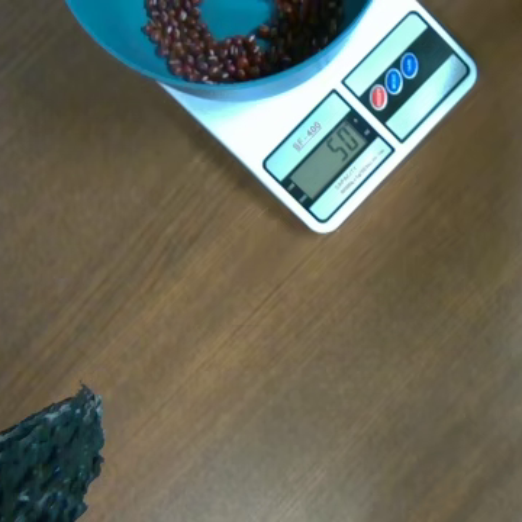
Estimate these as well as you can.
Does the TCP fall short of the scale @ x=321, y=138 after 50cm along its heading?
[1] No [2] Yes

1

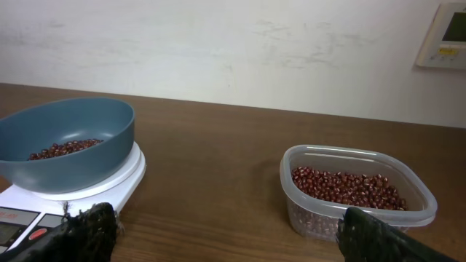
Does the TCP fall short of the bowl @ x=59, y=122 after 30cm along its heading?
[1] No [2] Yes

1

